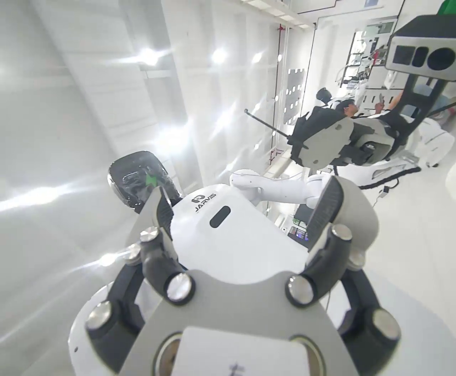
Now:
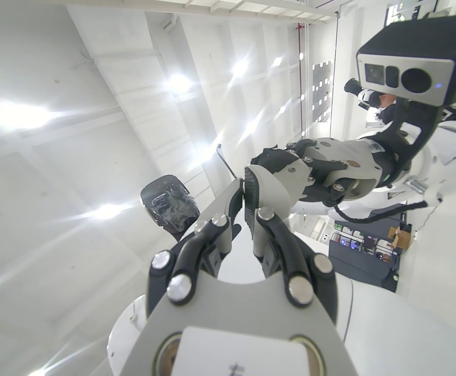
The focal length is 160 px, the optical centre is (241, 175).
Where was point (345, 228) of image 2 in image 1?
[301, 223]
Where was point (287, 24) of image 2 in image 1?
[269, 22]
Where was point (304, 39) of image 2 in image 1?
[284, 42]
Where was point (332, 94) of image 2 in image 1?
[303, 100]
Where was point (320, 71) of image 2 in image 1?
[294, 76]
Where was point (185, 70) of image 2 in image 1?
[157, 43]
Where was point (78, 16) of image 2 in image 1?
out of view
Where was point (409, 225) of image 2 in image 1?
hidden
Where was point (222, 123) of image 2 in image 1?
[195, 110]
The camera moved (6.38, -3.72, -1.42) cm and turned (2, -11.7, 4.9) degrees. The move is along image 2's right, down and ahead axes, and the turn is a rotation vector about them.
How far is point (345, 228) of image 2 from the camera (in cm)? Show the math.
In image 1: (301, 223)
Lens distortion: small
With the camera's turn undone = (301, 223) rotated by (-2, 11.7, -4.9) degrees = (348, 227)
Shift in x = 348 - 345 = 3 px, too small to triangulate
Depth ≈ 429.8 cm
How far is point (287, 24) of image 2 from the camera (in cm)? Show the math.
In image 1: (269, 22)
Lens distortion: small
With the camera's turn undone = (269, 22) rotated by (-2, 11.7, -4.9) degrees = (289, 22)
Shift in x = 289 - 287 = 2 px, too small to triangulate
Depth ≈ 524.1 cm
